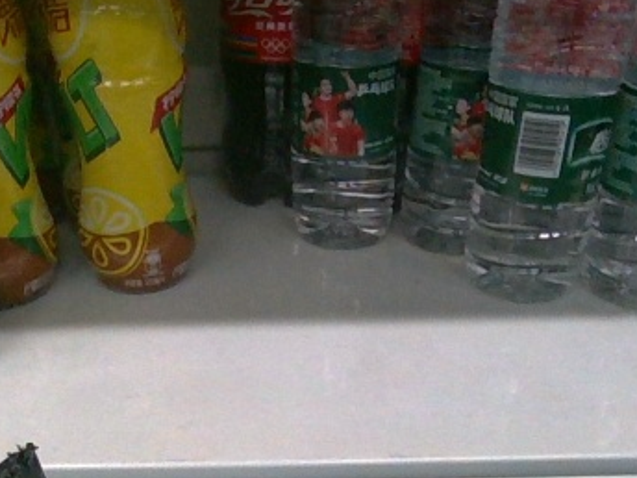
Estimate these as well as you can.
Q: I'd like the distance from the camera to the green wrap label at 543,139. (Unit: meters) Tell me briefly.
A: In this image, the depth of the green wrap label at 543,139 is roughly 0.366 m.
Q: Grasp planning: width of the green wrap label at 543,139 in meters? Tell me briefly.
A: The green wrap label at 543,139 has a width of 0.059 m.
